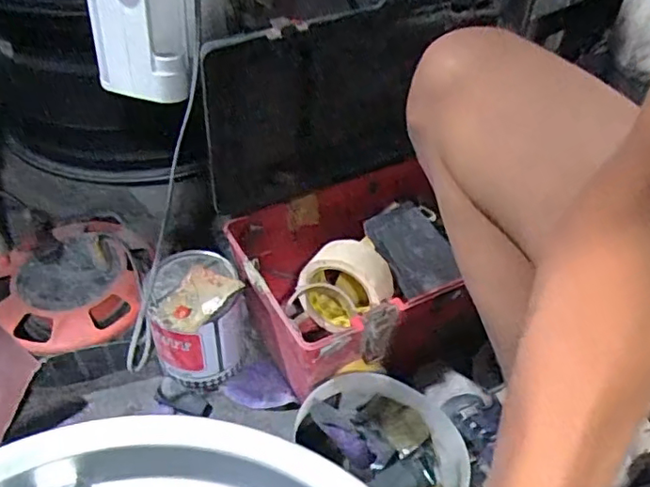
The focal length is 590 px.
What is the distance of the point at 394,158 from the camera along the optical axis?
29.06 inches

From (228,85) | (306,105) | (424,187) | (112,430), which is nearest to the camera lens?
(112,430)

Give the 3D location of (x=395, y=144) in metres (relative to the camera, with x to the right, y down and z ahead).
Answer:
(0.086, -0.122, 0.727)

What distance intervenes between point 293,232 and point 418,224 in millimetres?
149

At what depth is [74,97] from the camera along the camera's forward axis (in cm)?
82.2

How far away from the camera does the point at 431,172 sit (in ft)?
1.56

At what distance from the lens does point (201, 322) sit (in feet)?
1.90

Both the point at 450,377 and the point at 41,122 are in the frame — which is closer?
the point at 450,377

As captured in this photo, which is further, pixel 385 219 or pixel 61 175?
pixel 61 175

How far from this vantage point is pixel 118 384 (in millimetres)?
663

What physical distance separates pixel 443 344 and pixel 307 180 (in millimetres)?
253

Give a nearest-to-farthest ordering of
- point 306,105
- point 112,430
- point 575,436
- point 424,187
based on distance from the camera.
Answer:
point 575,436 < point 112,430 < point 306,105 < point 424,187

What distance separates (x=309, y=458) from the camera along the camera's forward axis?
406 mm

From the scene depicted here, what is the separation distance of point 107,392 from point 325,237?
12.39 inches

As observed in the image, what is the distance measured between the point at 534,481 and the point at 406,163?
48.7 cm

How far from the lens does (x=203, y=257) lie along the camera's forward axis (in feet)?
2.11

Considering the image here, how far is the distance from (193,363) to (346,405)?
17.2cm

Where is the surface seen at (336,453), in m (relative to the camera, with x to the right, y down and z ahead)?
(0.011, 0.213, 0.596)

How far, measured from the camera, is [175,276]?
0.62 m

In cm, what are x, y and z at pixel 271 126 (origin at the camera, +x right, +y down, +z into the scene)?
(-5.9, -12.8, 63.6)

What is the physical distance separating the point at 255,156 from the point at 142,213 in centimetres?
31.1

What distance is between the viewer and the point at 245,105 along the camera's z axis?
0.60 metres

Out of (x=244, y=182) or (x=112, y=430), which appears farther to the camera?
(x=244, y=182)
